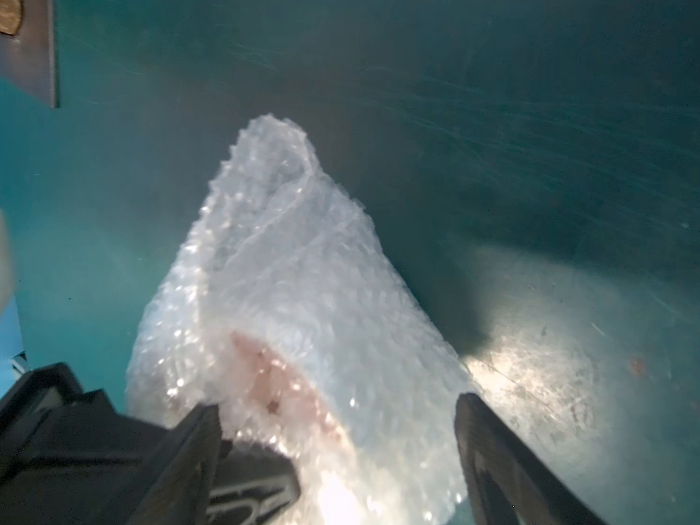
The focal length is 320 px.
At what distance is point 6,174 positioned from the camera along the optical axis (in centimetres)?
36.4

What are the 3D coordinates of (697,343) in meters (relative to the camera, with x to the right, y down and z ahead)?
(0.123, 0.026, 0.122)

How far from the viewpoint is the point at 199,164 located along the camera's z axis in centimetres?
20.6

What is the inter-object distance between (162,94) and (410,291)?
20.9cm

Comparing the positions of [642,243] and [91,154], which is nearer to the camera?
[642,243]

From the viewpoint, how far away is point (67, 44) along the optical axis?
253mm

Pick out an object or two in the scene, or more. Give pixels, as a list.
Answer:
- bubble wrap (318,277)
- mug (280,384)

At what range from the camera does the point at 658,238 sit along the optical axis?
0.394ft

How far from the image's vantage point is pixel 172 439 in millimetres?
75

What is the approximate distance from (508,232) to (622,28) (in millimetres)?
72

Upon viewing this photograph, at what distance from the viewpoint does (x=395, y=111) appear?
14.8 centimetres

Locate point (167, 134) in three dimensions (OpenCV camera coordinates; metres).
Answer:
(-0.131, -0.086, 0.214)

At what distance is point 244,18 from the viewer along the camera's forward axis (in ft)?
0.557

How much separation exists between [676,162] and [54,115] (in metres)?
0.447

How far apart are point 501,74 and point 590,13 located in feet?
0.098

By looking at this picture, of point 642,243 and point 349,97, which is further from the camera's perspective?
point 349,97

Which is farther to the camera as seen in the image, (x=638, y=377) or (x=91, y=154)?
(x=91, y=154)

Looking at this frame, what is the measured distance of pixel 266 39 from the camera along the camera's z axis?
0.167 meters
